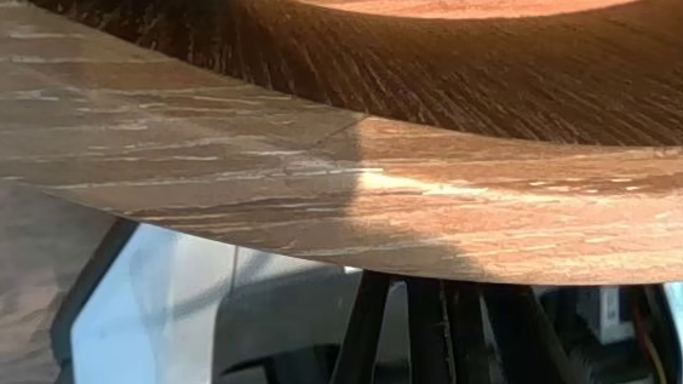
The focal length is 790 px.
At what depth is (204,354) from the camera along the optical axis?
1.591 feet

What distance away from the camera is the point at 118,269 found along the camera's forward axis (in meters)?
0.47

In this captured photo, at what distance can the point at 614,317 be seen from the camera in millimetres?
629

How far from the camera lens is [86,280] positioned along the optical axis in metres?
0.49

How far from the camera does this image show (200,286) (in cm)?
47.2

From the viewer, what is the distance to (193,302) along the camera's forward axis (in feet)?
1.56

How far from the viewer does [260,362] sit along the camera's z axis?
1.774 ft

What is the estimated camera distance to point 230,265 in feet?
1.54
